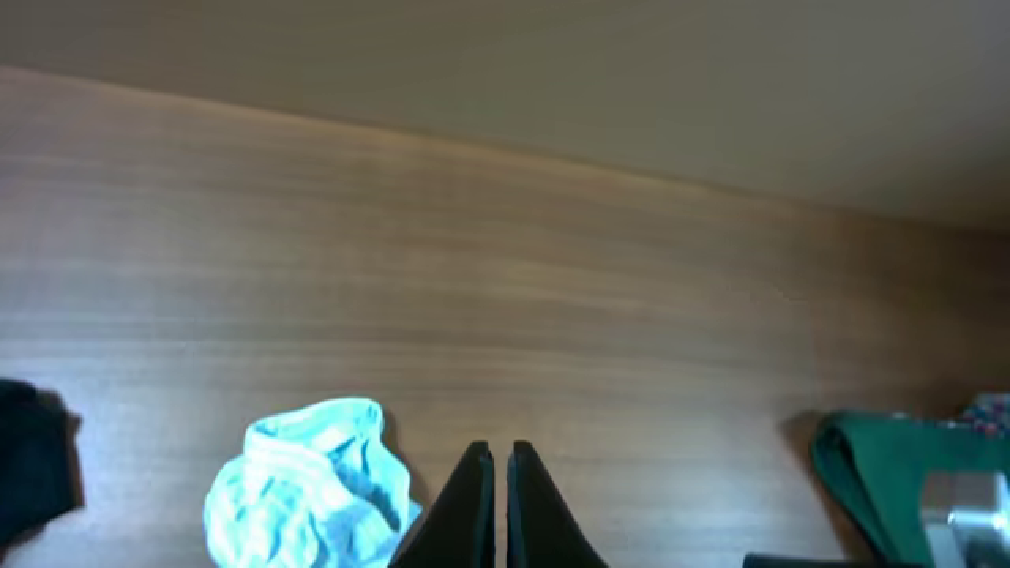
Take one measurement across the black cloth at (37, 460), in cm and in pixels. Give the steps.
Real span ≈ 8.7 cm
Endpoints: (37, 393), (37, 526)
Span in the image = 526 - 393 = 133 px
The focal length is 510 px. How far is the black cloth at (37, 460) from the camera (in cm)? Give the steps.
Depth = focal length * real span / span in the image = 510 * 8.7 / 133 = 33.4 cm
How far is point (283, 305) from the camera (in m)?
0.435
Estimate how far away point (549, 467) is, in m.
0.436
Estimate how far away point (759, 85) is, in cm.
49.3
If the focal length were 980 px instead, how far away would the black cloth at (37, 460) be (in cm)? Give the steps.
Depth = focal length * real span / span in the image = 980 * 8.7 / 133 = 64.1 cm
